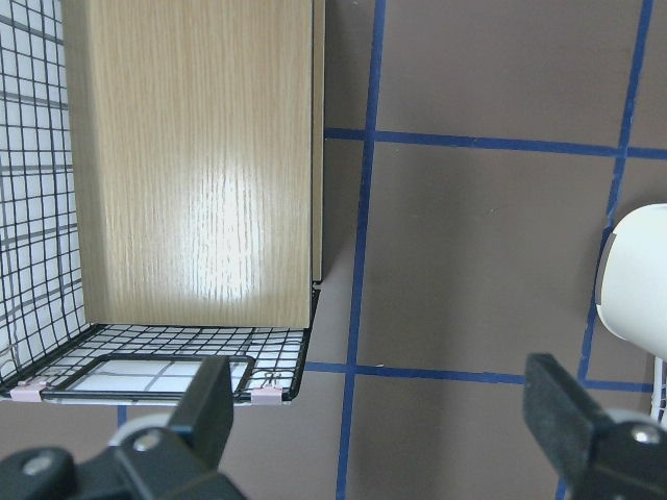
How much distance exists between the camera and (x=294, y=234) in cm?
40.5

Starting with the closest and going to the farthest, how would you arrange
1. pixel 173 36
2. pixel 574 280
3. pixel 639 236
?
1. pixel 173 36
2. pixel 639 236
3. pixel 574 280

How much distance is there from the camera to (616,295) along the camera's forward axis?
440 millimetres

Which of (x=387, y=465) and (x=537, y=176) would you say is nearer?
(x=537, y=176)

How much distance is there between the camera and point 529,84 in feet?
1.51

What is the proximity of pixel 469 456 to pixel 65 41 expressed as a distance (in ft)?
1.76

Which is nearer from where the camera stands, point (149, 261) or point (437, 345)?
point (149, 261)

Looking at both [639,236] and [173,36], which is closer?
[173,36]

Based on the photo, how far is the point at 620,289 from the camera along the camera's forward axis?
436 millimetres

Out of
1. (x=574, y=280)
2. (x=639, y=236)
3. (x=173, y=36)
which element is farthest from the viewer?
(x=574, y=280)

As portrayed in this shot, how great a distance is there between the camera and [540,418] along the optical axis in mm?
132

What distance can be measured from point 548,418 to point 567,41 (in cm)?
44.0

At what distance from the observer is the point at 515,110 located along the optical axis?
46.4cm

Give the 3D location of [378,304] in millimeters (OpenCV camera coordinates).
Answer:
(41, 56, 486)

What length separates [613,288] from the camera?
0.45 m

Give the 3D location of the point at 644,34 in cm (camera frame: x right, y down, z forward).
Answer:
(29.1, -20.3, 45.4)

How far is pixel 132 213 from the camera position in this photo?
1.309 feet

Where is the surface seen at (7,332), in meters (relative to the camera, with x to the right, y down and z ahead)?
(-0.254, 0.065, 0.370)

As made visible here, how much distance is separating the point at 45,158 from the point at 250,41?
0.20 metres

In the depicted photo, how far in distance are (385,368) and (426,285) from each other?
95 millimetres

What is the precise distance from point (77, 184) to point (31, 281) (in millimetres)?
88

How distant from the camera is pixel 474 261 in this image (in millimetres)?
481

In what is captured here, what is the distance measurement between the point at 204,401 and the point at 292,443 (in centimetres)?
42.0
